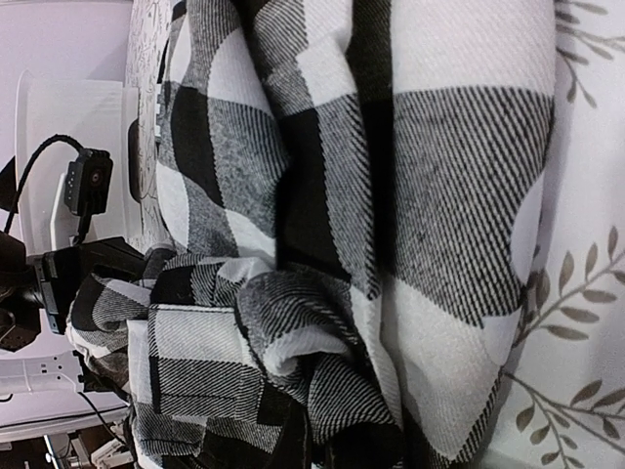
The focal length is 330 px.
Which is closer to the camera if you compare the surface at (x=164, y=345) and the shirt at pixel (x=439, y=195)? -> the shirt at pixel (x=439, y=195)
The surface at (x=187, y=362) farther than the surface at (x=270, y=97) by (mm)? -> approx. 21mm
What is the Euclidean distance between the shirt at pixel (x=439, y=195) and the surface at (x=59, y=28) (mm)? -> approx. 877mm
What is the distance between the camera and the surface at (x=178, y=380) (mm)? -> approx. 101mm
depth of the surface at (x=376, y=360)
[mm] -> approx. 65mm
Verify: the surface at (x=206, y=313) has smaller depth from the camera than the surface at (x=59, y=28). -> yes
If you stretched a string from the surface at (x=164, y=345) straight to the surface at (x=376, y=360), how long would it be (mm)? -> approx. 75mm
